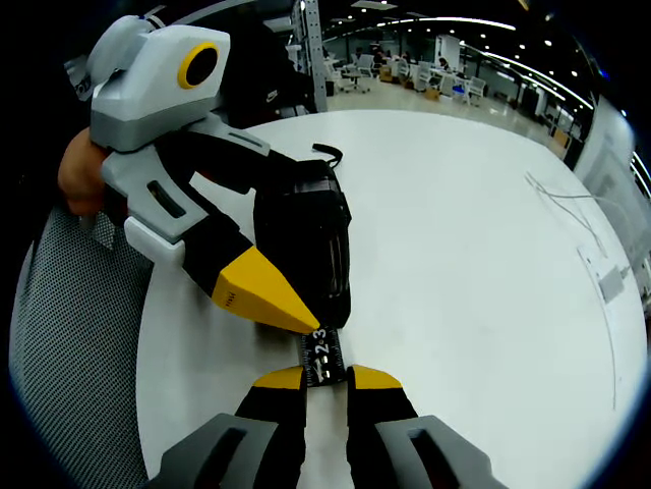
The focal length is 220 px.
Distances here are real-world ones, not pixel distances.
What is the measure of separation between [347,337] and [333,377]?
0.037 meters

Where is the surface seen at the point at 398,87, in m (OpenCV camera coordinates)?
(1.456, -3.543, 3.193)

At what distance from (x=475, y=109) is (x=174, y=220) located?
4.933 meters

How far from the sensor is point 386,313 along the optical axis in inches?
5.69

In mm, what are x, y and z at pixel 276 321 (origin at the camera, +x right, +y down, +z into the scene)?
(-23, 28, 92)

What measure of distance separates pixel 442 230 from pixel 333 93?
4.053 meters

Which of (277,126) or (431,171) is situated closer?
(431,171)

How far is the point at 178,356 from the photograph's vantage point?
132 millimetres

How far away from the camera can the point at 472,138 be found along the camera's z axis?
30.7 cm

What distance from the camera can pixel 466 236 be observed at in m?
0.173

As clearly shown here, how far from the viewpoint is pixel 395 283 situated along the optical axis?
0.156 metres

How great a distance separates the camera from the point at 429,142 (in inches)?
11.11

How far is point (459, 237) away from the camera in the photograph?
173mm

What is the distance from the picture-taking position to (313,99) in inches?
29.82

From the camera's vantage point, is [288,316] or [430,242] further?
[430,242]

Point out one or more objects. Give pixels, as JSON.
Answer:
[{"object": "case", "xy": [306, 251]}]

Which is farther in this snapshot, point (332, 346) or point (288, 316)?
point (332, 346)

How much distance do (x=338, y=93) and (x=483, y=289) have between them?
162.17 inches
